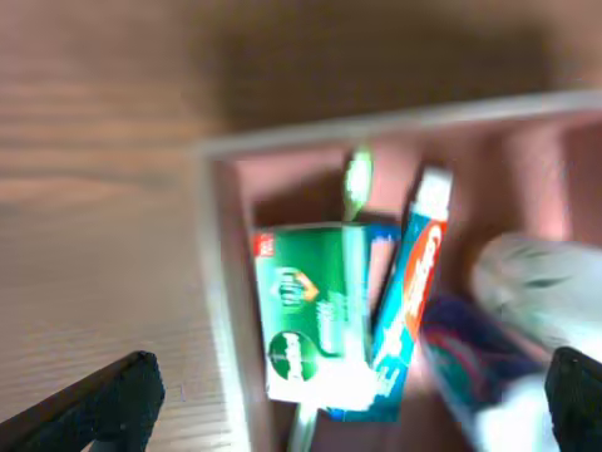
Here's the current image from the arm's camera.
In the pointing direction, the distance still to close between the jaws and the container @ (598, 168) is 15 cm.
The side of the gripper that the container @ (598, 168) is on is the right.
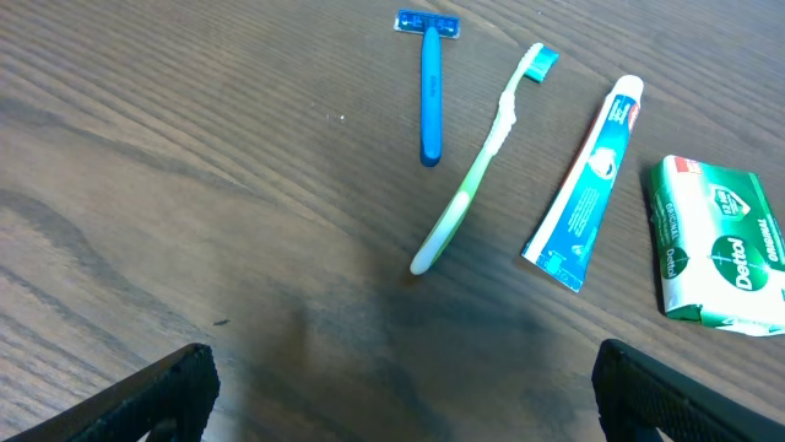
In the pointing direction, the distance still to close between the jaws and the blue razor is 22 cm.
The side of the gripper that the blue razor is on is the right.
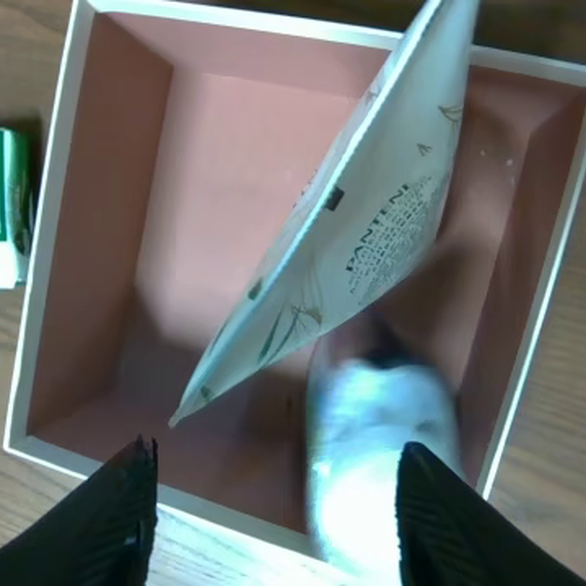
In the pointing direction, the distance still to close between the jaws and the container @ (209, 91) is 23 cm.
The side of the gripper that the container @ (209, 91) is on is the left.
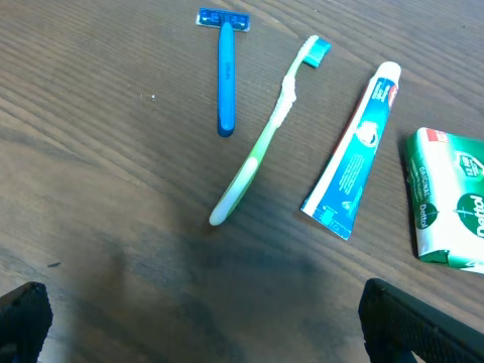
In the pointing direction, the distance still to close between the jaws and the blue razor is 22 cm.
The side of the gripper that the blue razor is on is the right.
